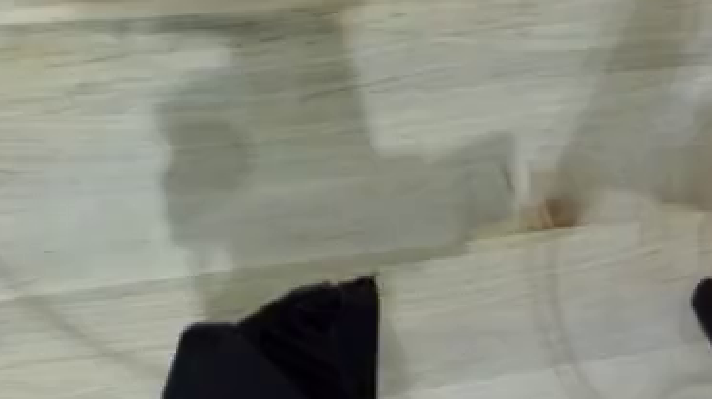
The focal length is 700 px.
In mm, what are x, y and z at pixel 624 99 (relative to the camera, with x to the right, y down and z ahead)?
(162, -60, 423)

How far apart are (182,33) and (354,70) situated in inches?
3.60

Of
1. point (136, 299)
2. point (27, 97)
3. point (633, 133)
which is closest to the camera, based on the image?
point (27, 97)

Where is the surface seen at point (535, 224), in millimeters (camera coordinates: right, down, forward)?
(110, 15, 425)

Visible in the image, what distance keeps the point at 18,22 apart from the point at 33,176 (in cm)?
7.6

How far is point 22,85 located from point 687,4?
374 mm

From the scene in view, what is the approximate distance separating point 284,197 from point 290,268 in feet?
0.14

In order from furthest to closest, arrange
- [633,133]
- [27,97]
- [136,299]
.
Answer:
[633,133], [136,299], [27,97]

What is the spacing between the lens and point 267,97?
1.258 ft

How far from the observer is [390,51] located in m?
0.39

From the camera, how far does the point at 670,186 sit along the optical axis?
43.8cm

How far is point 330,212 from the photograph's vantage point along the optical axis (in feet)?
1.31

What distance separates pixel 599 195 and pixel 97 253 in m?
0.29

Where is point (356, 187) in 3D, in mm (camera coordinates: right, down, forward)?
(0, -6, 401)

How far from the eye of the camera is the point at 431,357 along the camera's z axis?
16.79 inches

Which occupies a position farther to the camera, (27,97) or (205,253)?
(205,253)

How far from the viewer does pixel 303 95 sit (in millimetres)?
387

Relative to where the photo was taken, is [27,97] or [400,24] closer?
[27,97]

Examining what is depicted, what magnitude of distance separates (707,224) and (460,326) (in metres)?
0.18

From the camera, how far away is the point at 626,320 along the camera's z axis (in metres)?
0.45

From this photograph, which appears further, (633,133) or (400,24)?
(633,133)

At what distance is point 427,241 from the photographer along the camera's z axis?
0.41 metres

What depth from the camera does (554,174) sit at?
0.42 meters
